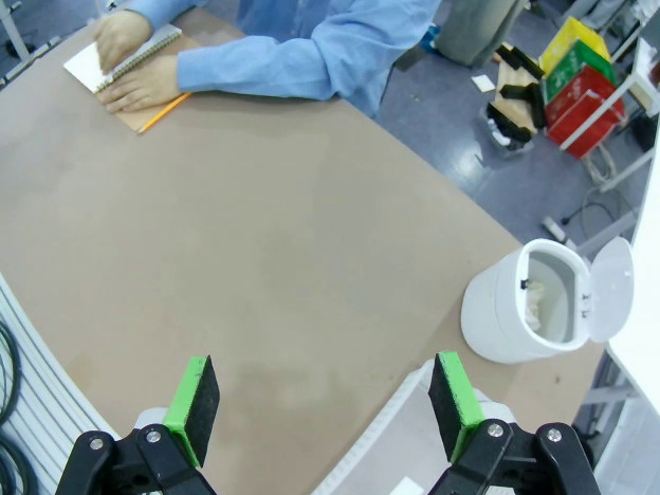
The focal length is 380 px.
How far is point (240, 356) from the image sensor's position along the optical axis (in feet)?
1.483

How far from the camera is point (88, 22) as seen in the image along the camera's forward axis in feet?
6.018

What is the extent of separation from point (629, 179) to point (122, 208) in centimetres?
278.4

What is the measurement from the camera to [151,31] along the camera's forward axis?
0.538 m

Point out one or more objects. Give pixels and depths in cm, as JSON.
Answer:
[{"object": "flipped-up lid", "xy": [612, 290], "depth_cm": 35.2}]

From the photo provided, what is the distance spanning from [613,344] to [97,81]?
1.044 metres

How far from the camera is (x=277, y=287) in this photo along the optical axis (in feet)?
1.610

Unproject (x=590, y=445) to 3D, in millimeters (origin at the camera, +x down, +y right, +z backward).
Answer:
(912, 1211, -1318)

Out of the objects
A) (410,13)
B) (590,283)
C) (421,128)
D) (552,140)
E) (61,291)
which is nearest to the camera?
(590,283)

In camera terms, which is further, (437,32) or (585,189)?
(437,32)

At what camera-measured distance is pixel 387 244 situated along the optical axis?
0.536 m

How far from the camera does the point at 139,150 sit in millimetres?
532

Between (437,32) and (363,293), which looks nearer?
(363,293)

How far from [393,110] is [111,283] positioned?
1640 mm

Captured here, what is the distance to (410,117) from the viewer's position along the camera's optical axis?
1796 mm

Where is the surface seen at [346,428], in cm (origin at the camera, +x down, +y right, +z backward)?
(22.4, 2.0, -43.9)

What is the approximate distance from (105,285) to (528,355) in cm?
55.3

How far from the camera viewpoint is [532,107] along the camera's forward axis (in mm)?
1934
